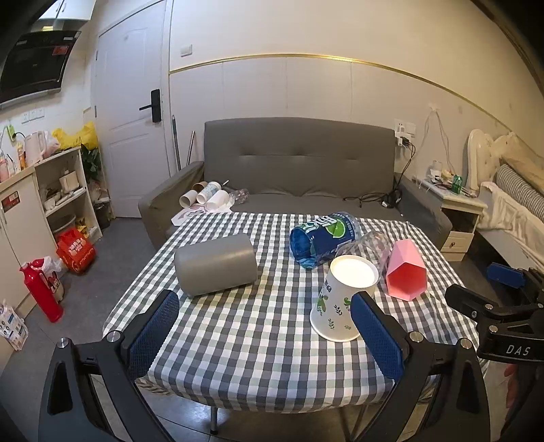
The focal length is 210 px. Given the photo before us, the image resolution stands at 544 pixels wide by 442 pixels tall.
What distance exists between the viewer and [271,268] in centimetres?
32.6

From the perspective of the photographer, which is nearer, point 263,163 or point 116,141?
point 263,163

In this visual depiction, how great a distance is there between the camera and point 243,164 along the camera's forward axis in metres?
1.17

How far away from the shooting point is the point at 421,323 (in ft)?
0.67

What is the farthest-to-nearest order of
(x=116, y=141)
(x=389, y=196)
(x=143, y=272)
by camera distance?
(x=116, y=141)
(x=389, y=196)
(x=143, y=272)

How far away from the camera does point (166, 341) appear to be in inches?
8.07

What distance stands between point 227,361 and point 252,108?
1291 mm

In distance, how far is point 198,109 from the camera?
3.799ft

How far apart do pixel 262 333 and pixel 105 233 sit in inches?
74.15

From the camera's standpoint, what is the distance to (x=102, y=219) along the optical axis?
151.5 centimetres

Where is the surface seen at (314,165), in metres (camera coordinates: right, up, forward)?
(0.283, 0.376, 1.114)

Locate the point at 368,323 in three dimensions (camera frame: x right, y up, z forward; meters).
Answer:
(0.049, -0.043, 0.083)

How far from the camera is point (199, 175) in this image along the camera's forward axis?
1.21 metres

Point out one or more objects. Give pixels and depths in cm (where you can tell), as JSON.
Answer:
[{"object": "blue plastic bottle", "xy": [323, 238], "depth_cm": 30.0}, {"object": "nightstand", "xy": [459, 214]}, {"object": "pink faceted cup", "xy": [406, 272], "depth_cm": 23.3}, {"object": "grey cup", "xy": [216, 264], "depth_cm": 25.1}, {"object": "table", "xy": [255, 340], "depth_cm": 21.5}, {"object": "clear cup", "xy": [374, 247]}]

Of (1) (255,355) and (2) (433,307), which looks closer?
(1) (255,355)

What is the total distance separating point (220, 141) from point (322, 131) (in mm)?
605

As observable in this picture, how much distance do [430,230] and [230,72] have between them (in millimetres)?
1397

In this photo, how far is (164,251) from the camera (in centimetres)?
36.6
